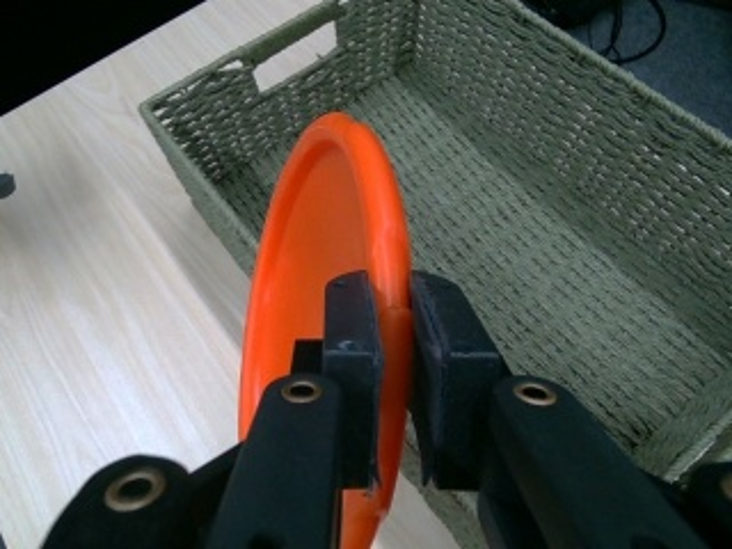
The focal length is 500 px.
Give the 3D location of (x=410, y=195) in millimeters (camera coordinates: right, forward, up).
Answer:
(38, 434, 68)

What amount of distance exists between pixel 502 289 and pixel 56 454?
0.361 m

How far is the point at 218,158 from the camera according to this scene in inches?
16.57

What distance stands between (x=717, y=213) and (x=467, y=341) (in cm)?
34.2

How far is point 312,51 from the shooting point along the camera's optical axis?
51.2cm

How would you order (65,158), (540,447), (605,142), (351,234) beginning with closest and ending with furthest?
(540,447), (351,234), (605,142), (65,158)

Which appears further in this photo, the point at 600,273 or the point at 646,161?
the point at 600,273

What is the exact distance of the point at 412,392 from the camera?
9.0 centimetres

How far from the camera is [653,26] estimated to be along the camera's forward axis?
5.170 feet

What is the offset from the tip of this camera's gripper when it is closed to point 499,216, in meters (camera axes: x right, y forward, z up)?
(0.109, 0.310, 0.055)

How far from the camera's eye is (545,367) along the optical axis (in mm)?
368

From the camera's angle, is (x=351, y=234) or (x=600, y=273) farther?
(x=600, y=273)

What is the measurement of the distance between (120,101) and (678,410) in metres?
0.563

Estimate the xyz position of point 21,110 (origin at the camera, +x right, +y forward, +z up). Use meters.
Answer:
(-0.366, 0.504, 0.174)

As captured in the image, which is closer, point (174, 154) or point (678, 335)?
point (174, 154)

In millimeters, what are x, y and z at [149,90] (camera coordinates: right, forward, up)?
(-226, 506, 193)

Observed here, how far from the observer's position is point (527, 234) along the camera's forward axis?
0.414 metres

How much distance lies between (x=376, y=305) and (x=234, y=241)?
0.875ft

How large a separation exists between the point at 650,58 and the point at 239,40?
4.785 feet

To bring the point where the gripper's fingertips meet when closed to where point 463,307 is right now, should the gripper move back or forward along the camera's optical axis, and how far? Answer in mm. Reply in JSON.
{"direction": "back", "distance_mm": 26}

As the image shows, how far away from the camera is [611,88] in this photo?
34.2 centimetres

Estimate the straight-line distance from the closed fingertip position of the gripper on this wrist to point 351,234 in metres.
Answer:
0.067

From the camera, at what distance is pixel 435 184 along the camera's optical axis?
438 mm

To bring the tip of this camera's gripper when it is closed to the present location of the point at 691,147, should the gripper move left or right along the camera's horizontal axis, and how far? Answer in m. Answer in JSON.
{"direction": "right", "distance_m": 0.203}

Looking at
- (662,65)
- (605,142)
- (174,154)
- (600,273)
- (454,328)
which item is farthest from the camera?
(662,65)

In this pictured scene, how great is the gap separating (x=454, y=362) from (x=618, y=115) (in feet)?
1.129

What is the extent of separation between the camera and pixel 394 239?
0.325ft
